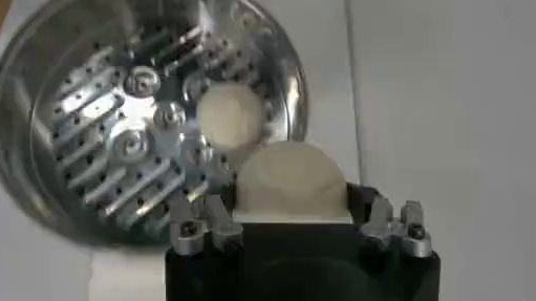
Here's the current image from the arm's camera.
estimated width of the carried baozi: 6 centimeters
